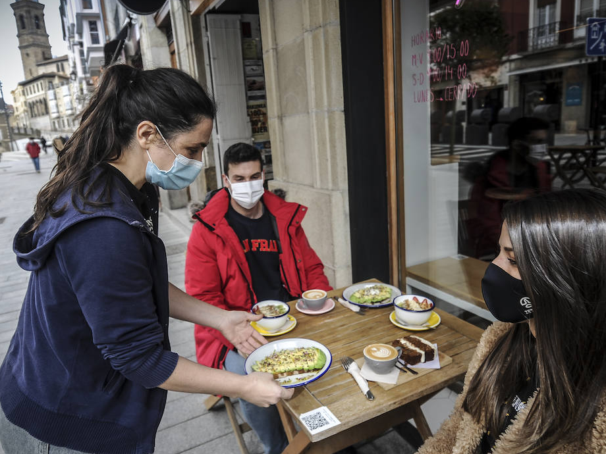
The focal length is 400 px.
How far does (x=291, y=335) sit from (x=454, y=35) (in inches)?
88.6

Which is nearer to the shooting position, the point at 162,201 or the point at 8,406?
the point at 8,406

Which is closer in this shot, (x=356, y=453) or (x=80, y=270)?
(x=80, y=270)

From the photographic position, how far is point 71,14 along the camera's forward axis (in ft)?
96.3

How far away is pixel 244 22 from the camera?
6.47 m

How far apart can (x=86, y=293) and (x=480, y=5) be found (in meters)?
2.81

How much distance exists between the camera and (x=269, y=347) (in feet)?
6.05

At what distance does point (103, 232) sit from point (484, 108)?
107 inches

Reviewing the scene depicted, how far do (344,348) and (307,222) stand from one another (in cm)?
202

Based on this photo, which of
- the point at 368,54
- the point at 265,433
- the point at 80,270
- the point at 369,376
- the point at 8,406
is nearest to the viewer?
the point at 80,270

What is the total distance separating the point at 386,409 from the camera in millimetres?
1564

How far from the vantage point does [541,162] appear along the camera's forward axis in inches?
127

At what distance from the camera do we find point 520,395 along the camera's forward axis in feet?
4.60

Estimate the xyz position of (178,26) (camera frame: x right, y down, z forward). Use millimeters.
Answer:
(-2268, -3643, 6998)

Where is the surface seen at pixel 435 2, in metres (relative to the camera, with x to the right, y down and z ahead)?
(0.91, -1.57, 2.80)

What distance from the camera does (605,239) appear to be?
3.47 feet

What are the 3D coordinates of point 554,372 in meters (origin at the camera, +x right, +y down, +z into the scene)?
(0.67, 0.39, 1.14)

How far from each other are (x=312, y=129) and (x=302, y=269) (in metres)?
1.24

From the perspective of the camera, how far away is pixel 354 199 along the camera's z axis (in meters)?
3.19

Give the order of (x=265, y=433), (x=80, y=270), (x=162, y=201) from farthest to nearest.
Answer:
(x=162, y=201), (x=265, y=433), (x=80, y=270)

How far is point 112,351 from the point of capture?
3.71 feet

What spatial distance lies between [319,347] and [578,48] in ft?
7.18

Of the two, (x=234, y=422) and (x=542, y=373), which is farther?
(x=234, y=422)
